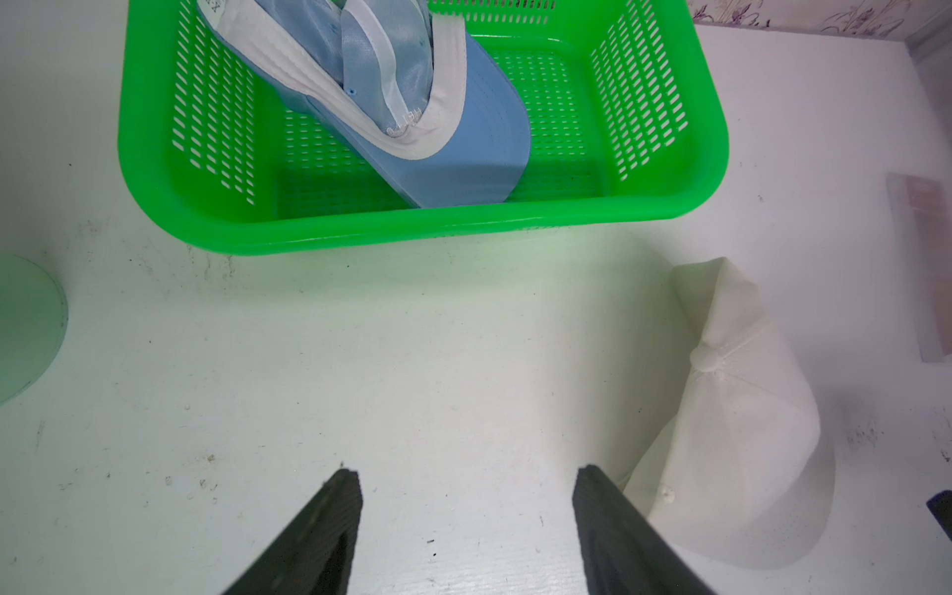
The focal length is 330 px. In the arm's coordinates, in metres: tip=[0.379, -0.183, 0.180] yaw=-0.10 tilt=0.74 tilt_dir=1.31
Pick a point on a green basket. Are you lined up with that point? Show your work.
Green basket: pixel (242, 178)
Where the gripper would land, going straight down: (438, 423)
Gap right in the picture: about -0.150 m
Gap up in the picture: about 0.167 m
Picture right, in the arm's axes = (cos(yaw), sin(yaw)) = (cos(-0.10), sin(-0.10)) = (0.995, -0.100)
Picture up, in the arm's axes = (-sin(yaw), cos(yaw)) = (0.100, 0.995)
Move = gap right * picture right + gap up * picture up = -0.150 * (0.995, -0.100) + 0.167 * (0.100, 0.995) = (-0.133, 0.181) m
Goal = tip + move = (0.379, -0.183) + (-0.133, 0.181) = (0.246, -0.002) m
Distance to move = sqrt((-0.133)^2 + 0.181^2) = 0.225 m
Lined up (within 0.02 m)? 0.225 >= 0.02, so no
